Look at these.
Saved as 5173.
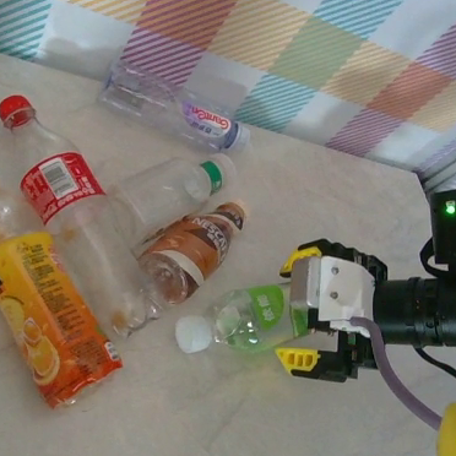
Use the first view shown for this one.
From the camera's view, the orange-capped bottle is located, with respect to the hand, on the left.
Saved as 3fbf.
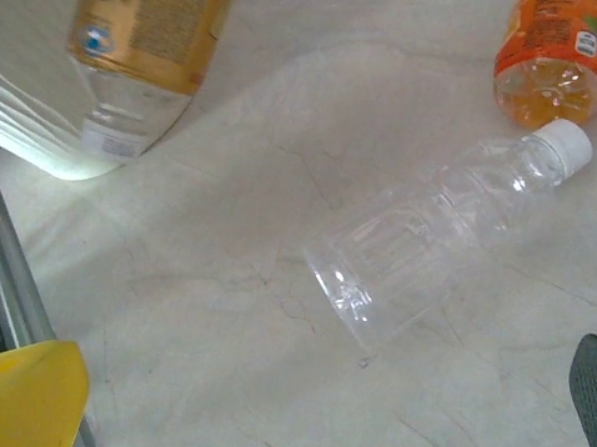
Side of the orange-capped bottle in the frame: right.
